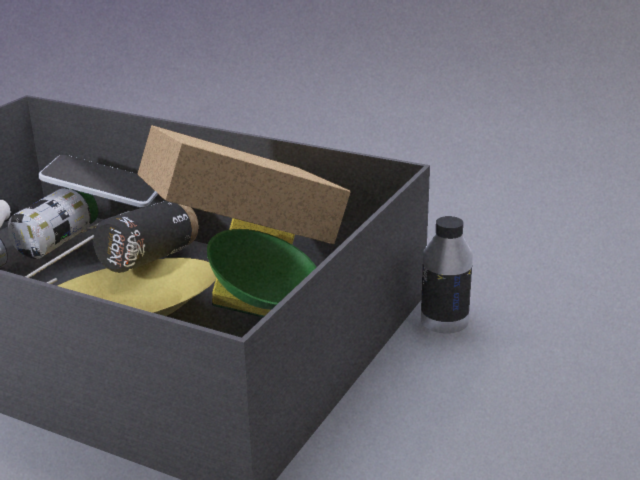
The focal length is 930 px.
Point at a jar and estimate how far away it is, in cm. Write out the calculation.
Location: (51, 222)
Edge pixels: (13, 244), (93, 198)
Apparent size = √((93 - 13)² + (244 - 198)²) = 92 px
True size ≈ 11.6 cm
Distance from the camera = focal length × true size / apparent size = 930 × 11.6 / 92 = 117.3 cm
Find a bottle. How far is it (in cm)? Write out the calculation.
Location: (446, 278)
Edge pixels: (444, 332), (449, 216)
Apparent size = √((449 - 444)² + (332 - 216)²) = 116 px
True size ≈ 13.2 cm
Distance from the camera = focal length × true size / apparent size = 930 × 13.2 / 116 = 105.8 cm
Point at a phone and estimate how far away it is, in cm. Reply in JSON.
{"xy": [98, 180], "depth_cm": 117.4}
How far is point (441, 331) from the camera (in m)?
1.045
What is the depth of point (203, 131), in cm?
116.7
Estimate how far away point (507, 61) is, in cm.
198.9
